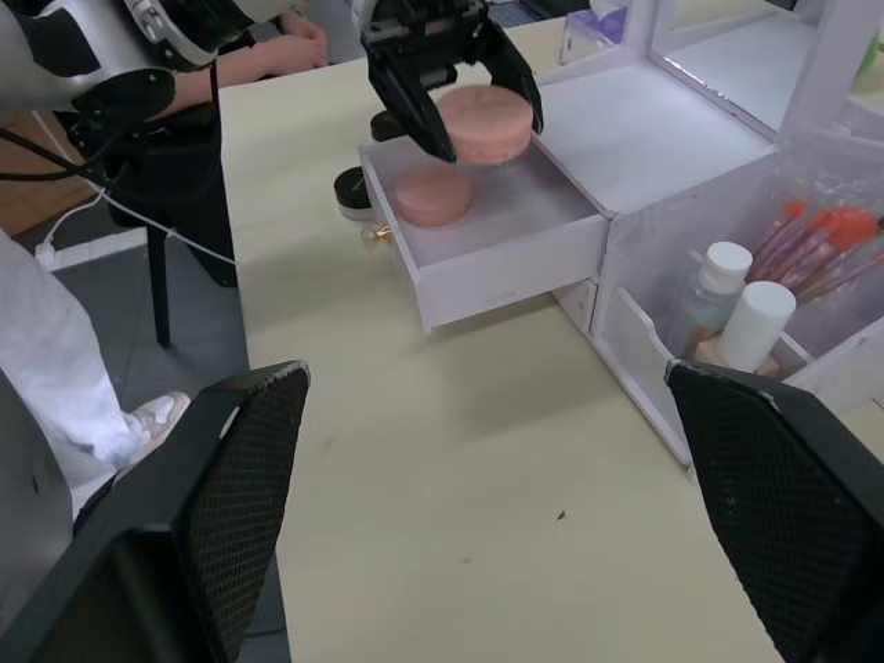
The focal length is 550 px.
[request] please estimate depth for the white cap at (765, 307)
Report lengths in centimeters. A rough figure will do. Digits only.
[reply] 25
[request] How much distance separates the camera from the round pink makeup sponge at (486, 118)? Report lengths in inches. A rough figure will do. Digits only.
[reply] 12
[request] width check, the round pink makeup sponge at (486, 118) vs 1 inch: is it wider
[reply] Yes.
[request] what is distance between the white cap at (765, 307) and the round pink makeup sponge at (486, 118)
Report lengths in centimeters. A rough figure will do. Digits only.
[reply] 17
